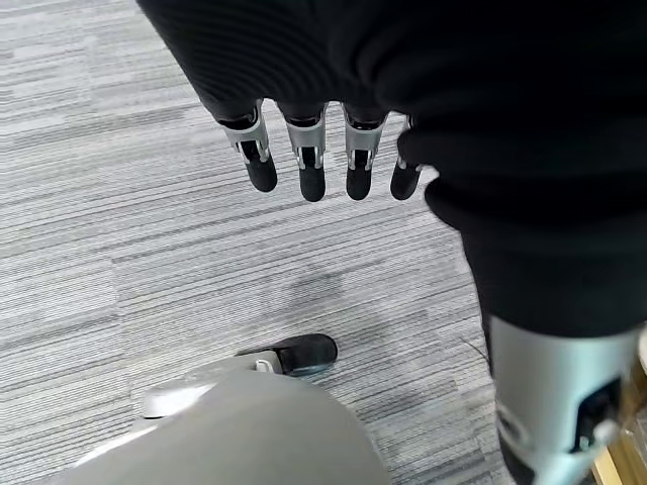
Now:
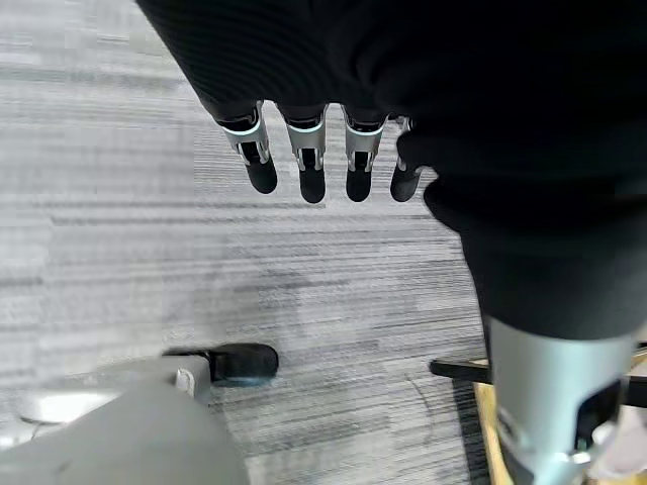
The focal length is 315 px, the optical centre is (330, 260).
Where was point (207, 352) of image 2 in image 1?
[272, 348]
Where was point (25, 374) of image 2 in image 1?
[123, 398]
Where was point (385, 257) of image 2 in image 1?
[416, 228]
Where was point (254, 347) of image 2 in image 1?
[311, 337]
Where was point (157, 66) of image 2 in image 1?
[163, 98]
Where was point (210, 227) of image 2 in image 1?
[247, 237]
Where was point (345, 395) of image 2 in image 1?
[406, 367]
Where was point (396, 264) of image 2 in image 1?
[429, 232]
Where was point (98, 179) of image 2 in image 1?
[140, 215]
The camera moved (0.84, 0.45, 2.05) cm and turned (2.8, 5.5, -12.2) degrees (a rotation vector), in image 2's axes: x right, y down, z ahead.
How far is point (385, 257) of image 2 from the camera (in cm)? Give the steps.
In image 1: (416, 228)
Lens distortion: small
Corrected for the turn = (416, 228) rotated by (-2.8, -5.5, 12.2) degrees = (387, 259)
Parallax in x = 387 - 385 = 2 px, too small to triangulate
Estimated depth: about 61.7 cm
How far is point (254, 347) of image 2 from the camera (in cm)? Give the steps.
In image 1: (311, 337)
Lens distortion: small
Corrected for the turn = (311, 337) rotated by (-2.8, -5.5, 12.2) degrees = (262, 345)
Parallax in x = 262 - 254 = 8 px, too small to triangulate
Estimated depth: about 51.1 cm
